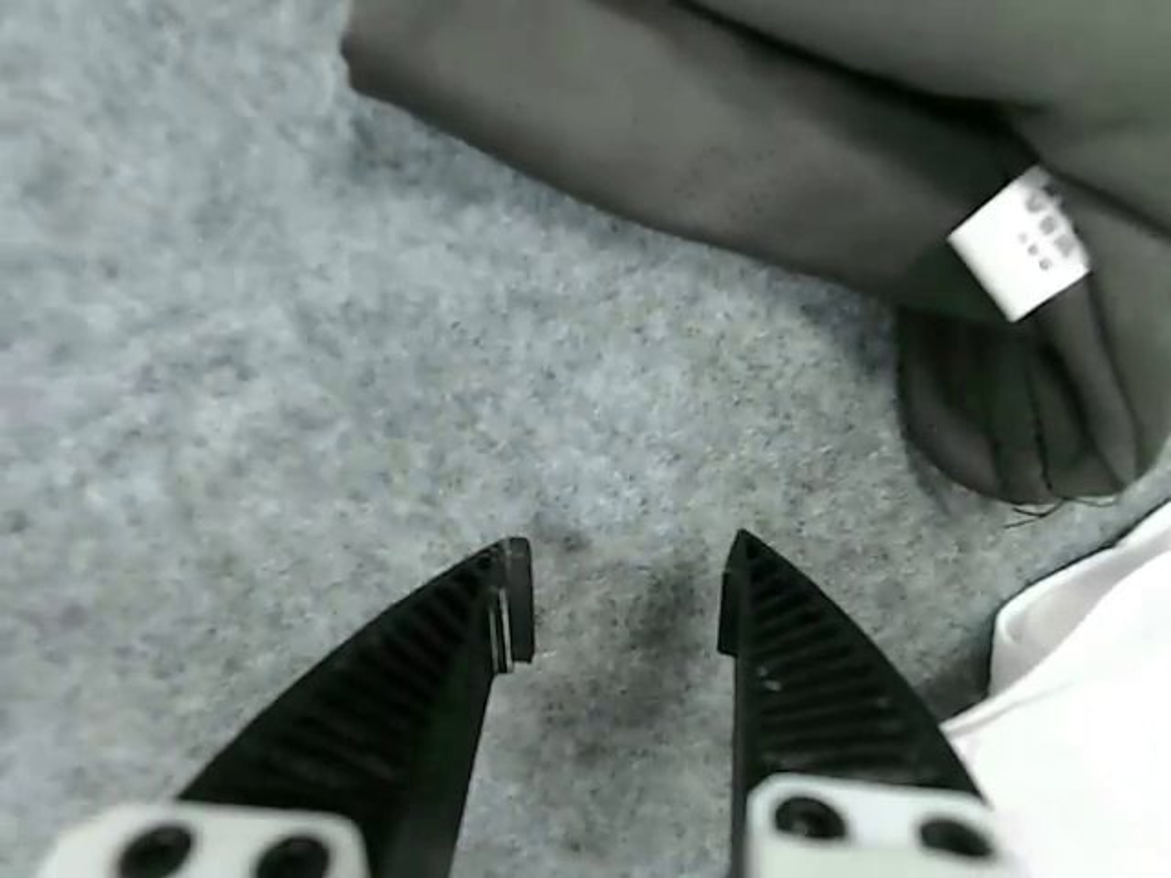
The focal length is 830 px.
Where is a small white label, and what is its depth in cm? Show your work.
Pixel: (1020, 244)
Opposite edges: (991, 199), (1060, 291)
Apparent size = sqrt((1060 - 991)**2 + (291 - 199)**2) = 115 px
Physical size ~ 1.4 cm
Depth = focal length * physical size / apparent size = 830 * 1.4 / 115 = 10.1 cm
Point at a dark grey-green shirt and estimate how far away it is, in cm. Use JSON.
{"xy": [734, 128], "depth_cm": 10.4}
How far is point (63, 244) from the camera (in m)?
0.108
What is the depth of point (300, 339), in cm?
11.5
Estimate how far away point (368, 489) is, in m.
0.123
